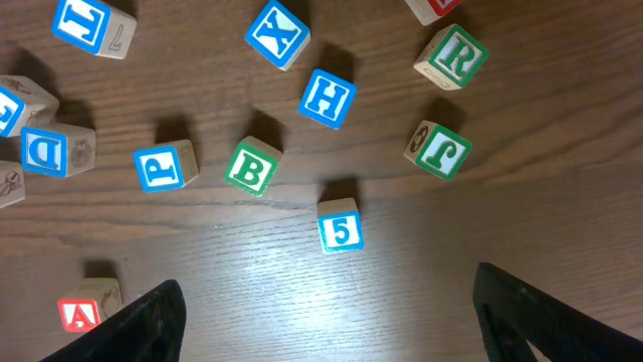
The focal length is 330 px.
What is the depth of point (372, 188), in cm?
25.8
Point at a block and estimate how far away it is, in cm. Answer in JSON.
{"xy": [94, 26], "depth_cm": 19.7}
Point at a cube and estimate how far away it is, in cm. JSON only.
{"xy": [255, 160], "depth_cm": 22.1}
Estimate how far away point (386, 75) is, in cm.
23.6
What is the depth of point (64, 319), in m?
0.252
